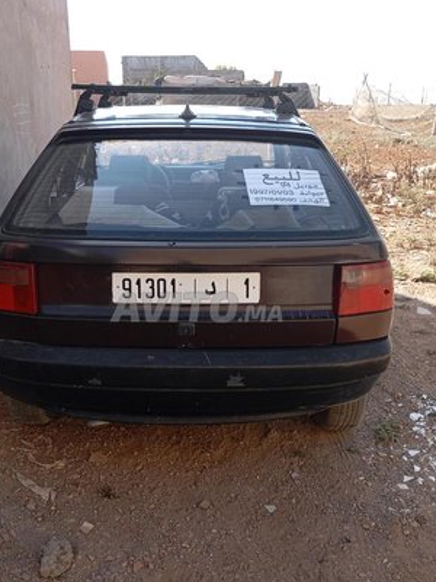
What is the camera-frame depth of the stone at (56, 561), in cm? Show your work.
Edge pixels: (54, 537), (54, 579)
True size across the line of sight: about 14.7 cm
Size in the image = 579 - 537 = 42 px
Focal length: about 600 px
Depth = focal length * true size / size in the image = 600 * 14.7 / 42 = 210.0 cm
